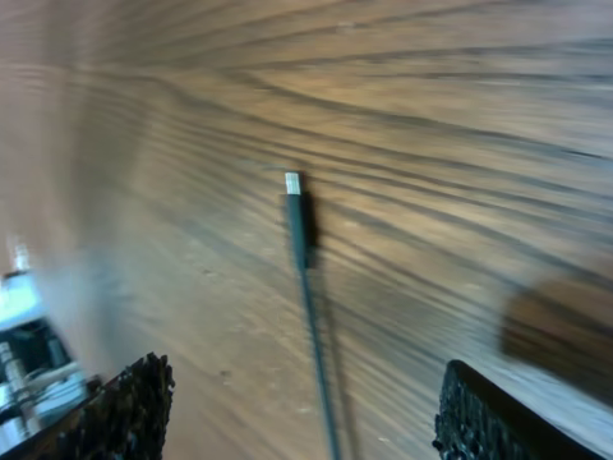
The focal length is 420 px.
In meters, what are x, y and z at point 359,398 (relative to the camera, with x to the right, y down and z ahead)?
(0.019, 0.060, 0.147)

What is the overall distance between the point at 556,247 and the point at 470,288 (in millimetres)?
23

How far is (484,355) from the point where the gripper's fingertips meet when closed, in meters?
0.046

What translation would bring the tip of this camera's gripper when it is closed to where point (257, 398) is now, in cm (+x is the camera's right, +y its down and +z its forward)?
(-2.5, 4.9, 11.0)

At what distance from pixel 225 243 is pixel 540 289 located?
13.3 centimetres

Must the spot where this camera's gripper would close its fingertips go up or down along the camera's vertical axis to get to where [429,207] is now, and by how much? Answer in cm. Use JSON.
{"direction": "up", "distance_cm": 4.0}

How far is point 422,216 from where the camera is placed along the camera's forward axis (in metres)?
0.109

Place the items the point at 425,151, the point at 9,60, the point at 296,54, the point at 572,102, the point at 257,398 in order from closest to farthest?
the point at 572,102, the point at 425,151, the point at 296,54, the point at 257,398, the point at 9,60

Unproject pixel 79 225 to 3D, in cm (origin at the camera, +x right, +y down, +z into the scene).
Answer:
(-21.2, -0.4, 38.9)

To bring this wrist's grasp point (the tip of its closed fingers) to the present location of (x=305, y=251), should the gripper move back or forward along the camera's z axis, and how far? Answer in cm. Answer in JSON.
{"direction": "forward", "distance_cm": 4.8}

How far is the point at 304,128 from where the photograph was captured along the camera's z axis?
133 mm

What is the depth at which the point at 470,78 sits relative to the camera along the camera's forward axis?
0.298 feet

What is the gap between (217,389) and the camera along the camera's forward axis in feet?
0.787

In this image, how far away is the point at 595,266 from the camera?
0.082m

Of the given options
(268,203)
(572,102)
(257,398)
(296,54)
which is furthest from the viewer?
(257,398)

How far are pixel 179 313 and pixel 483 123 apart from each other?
0.214 meters

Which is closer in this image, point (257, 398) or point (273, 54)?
point (273, 54)

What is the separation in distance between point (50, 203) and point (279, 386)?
0.402 meters

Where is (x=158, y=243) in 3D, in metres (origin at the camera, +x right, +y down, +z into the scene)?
(-0.089, 0.008, 0.250)

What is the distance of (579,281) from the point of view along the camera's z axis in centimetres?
8.5

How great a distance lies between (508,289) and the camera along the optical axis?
9.7 cm

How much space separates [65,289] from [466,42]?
57.7cm

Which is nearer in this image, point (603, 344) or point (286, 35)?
point (603, 344)

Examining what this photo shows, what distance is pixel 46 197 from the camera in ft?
1.555

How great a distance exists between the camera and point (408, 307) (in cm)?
12.1

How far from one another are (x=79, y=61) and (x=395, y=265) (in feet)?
0.858

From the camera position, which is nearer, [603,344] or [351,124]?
[603,344]
